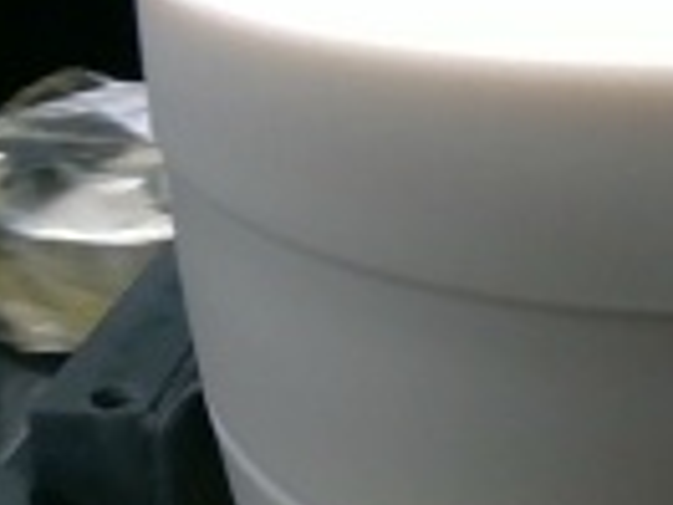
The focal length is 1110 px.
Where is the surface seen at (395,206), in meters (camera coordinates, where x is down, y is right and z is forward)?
(-0.002, 0.003, 0.049)

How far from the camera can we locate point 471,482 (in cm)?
5.4

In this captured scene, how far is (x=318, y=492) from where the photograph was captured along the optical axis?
0.201 ft

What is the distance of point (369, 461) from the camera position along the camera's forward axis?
5.7 cm

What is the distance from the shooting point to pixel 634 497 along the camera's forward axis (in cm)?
5.2

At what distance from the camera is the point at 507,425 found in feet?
0.169

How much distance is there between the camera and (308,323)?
56 mm

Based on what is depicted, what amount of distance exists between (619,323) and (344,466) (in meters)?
0.018

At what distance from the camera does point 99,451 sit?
76 millimetres

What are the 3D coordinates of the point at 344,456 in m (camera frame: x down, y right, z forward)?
(0.011, 0.001, 0.058)

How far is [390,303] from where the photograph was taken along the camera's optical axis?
0.051 meters

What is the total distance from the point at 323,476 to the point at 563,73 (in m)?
0.027

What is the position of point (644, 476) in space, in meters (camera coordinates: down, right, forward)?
(0.011, 0.015, 0.051)

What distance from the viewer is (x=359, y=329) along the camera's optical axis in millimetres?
53
